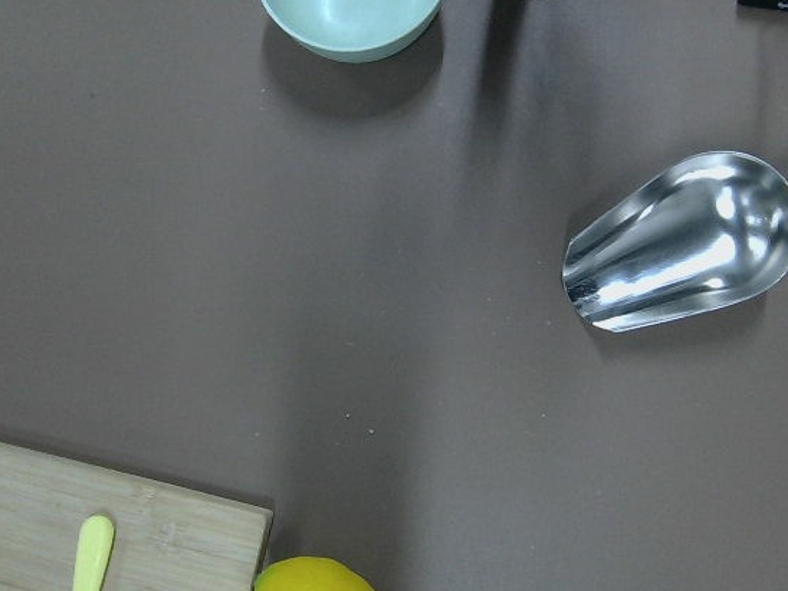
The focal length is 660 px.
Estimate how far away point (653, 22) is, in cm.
47.8
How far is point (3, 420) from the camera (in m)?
0.473
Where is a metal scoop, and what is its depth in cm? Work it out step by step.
Position in the image: (706, 236)
Endpoints: (705, 152), (746, 297)
Size in pixels = √((746 − 705)² + (297 − 152)²) = 151 px
Actual size ≈ 9.6 cm
Distance = focal length × actual size ÷ size in pixels = 660 × 9.6 ÷ 151 = 42.0 cm
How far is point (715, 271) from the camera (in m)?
0.430
